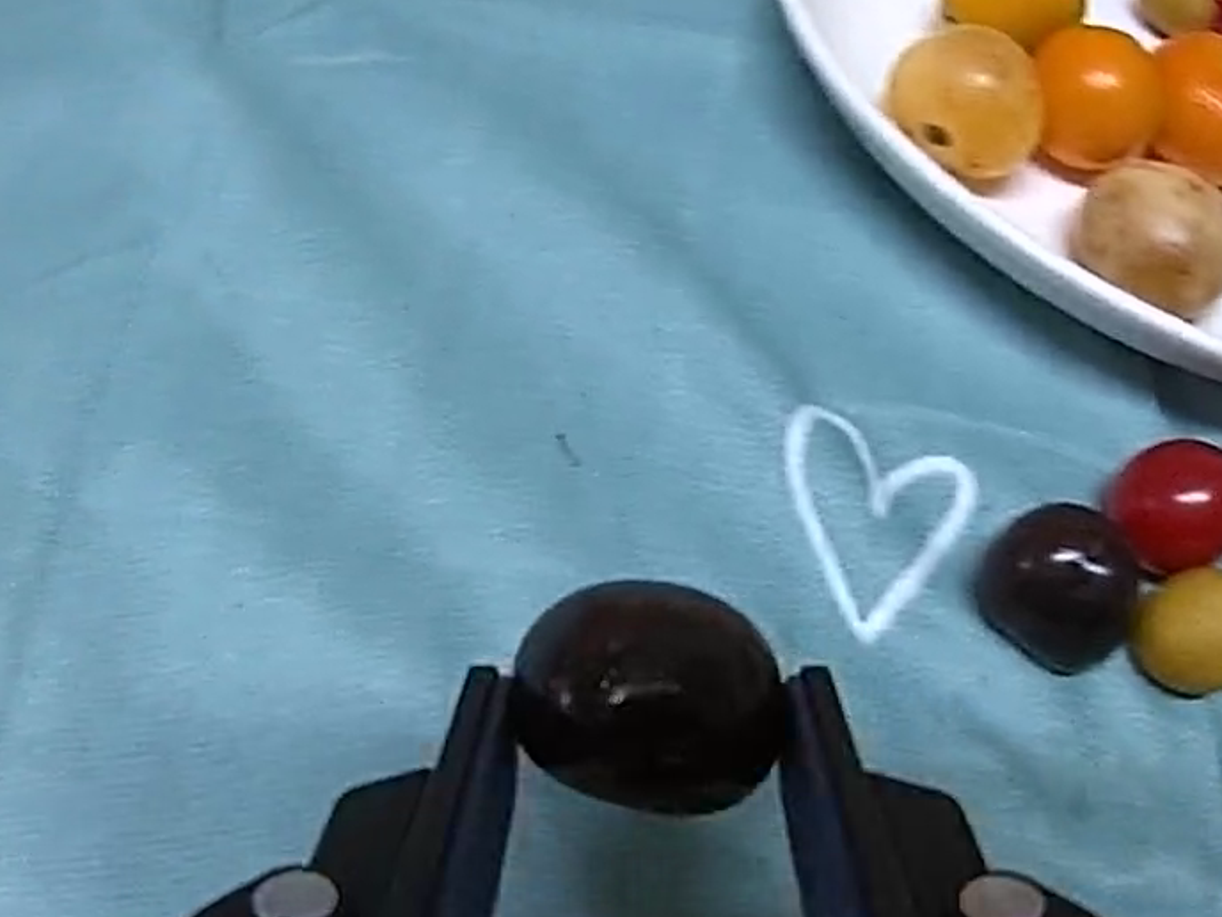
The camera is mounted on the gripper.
the dark fruit seen at (647,697)_width: 2.9 centimetres
the dark fruit seen at (647,697) z distance from camera: 11.0 centimetres
